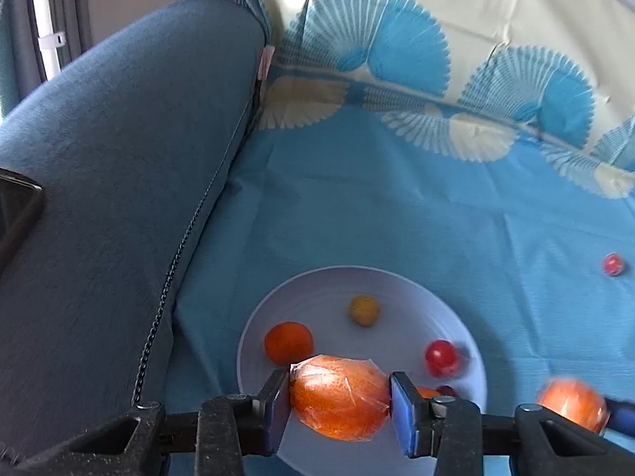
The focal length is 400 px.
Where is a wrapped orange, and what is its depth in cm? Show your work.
Location: (339, 404)
Edge pixels: (334, 439), (344, 358)
Size in pixels = sqrt((344 - 334)**2 + (439 - 358)**2) = 82 px
Physical size ~ 2.9 cm
Depth = focal length * physical size / size in pixels = 400 * 2.9 / 82 = 14.1 cm
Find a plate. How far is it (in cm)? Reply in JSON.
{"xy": [299, 462], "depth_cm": 24.7}
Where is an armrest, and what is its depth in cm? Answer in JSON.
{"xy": [111, 166], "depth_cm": 22.8}
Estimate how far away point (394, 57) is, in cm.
54.4
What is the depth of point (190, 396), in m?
0.28
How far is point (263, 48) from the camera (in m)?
0.51
